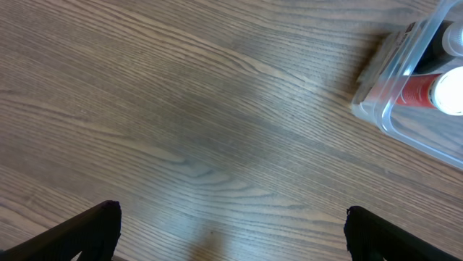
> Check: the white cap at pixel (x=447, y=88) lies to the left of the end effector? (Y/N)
N.
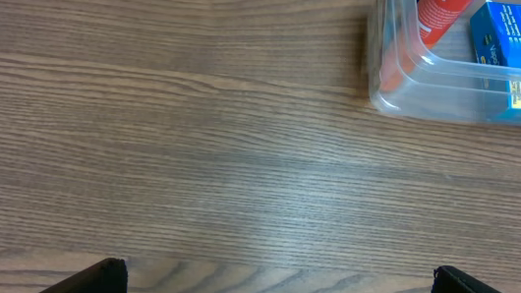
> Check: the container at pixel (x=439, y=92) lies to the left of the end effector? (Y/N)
N.
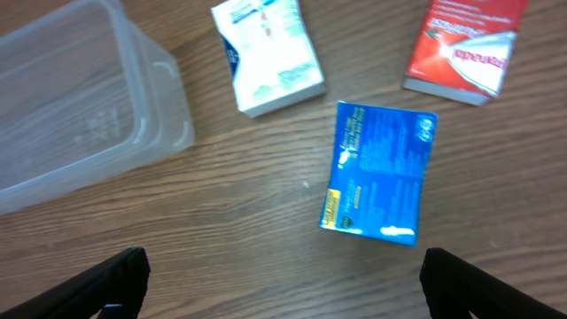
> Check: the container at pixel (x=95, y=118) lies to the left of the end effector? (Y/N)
Y.
